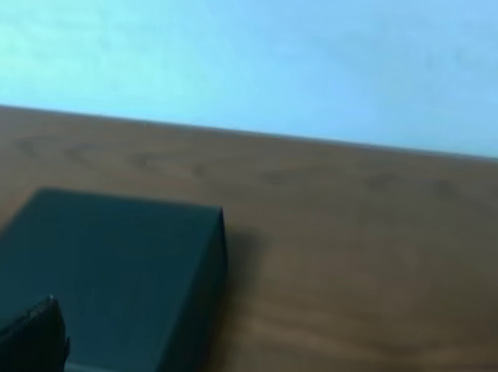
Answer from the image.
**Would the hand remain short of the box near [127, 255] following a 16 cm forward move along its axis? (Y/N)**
Y.

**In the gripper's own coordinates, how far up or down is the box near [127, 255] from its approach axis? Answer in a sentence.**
In the gripper frame, the vertical correction needed to align with the box near [127, 255] is 16.6 cm down.

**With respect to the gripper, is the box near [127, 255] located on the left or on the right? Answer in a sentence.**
To center on the box near [127, 255], the arm must translate left.

